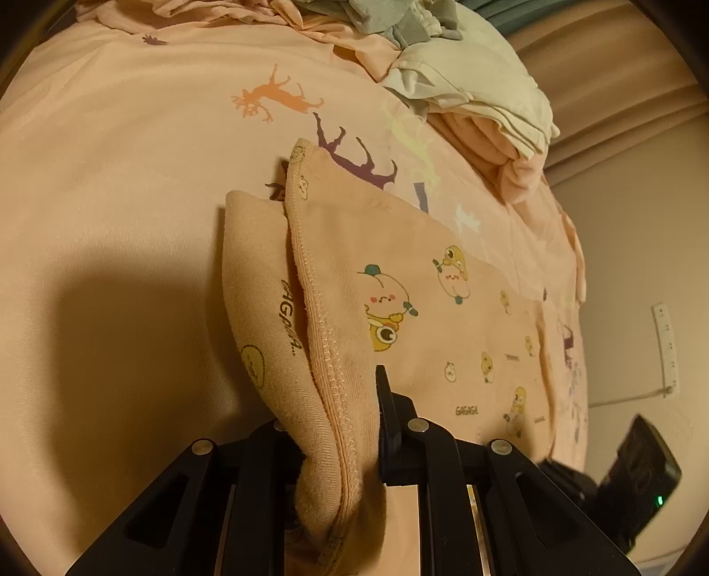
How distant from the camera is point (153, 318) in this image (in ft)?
0.262

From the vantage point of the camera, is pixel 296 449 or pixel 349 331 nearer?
pixel 296 449

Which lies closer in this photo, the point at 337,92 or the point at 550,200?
the point at 337,92

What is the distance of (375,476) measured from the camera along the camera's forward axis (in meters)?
0.071

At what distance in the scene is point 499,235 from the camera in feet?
1.069

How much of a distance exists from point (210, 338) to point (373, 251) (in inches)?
3.72

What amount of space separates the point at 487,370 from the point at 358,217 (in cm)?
14.3

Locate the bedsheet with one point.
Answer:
(132, 155)

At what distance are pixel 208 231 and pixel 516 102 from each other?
39.4 centimetres

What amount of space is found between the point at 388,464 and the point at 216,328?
0.254ft

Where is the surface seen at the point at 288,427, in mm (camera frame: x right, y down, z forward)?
(-18, 35, 71)

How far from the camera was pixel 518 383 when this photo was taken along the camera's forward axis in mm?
216

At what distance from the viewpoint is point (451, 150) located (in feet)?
1.024

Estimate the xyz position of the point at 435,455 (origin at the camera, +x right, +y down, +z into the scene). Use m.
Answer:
(0.023, 0.041, 0.065)

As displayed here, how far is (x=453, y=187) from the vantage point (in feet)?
0.903

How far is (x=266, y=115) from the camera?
0.140 metres

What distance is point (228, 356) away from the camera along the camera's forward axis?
96 millimetres

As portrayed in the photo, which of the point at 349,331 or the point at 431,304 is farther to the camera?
the point at 431,304
